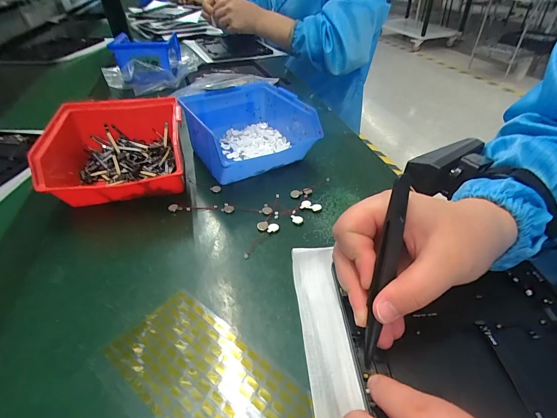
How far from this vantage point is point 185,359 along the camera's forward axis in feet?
0.609

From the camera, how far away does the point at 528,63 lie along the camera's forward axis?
2.034m

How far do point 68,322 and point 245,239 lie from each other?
0.137m

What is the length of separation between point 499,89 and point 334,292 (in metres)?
2.412

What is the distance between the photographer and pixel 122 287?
0.223 metres

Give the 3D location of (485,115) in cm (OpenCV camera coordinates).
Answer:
(130.5, -59.1, 190.4)

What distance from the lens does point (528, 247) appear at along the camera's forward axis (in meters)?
0.200

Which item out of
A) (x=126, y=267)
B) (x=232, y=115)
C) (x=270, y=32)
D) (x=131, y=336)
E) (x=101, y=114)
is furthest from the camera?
(x=270, y=32)

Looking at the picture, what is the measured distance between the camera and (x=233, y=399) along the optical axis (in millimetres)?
169

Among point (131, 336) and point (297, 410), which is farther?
point (131, 336)

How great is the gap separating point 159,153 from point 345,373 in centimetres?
28.6

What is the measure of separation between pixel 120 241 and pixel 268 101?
244 millimetres

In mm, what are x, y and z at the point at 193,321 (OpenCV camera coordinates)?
(-58, 76, 205)

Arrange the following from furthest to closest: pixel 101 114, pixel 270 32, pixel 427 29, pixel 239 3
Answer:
pixel 427 29 > pixel 270 32 > pixel 239 3 > pixel 101 114

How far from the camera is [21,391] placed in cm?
16.8

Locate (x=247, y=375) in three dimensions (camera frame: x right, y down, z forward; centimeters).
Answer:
(-1.8, 9.9, 17.9)

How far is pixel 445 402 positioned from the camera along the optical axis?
5.23 inches

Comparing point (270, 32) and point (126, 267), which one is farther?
point (270, 32)

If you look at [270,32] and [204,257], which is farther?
[270,32]

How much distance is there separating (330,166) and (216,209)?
14.6 centimetres

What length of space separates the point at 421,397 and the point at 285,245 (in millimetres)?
148

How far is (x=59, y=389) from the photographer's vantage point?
6.67 inches

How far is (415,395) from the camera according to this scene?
141 mm
